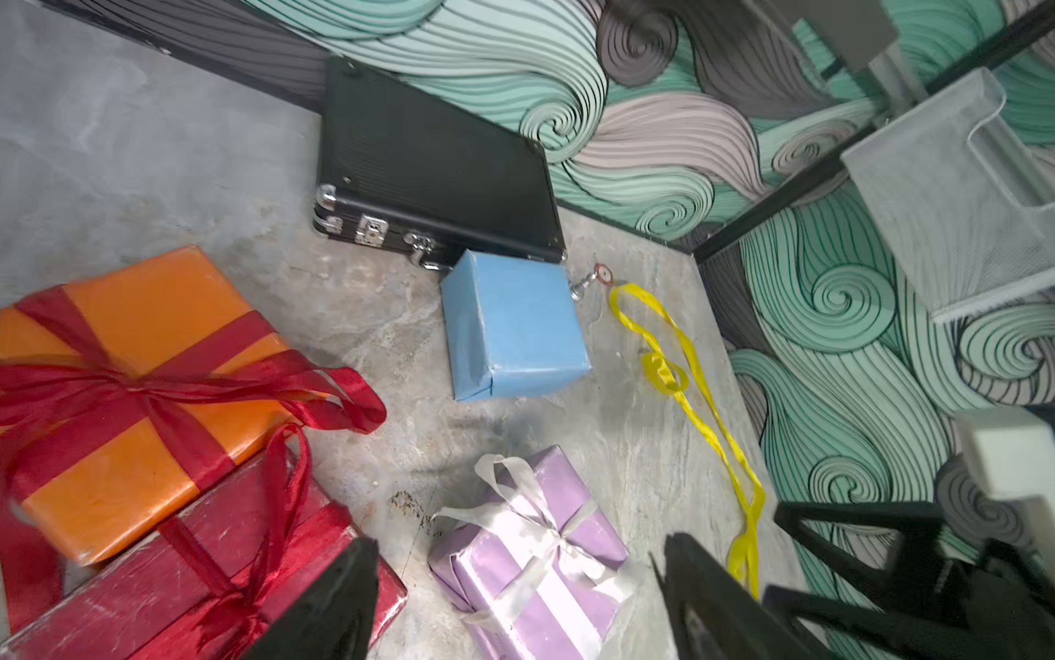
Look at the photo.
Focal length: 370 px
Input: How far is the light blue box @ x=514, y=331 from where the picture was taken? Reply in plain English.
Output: About 37.5 centimetres.
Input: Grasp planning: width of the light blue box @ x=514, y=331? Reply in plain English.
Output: 14.7 centimetres
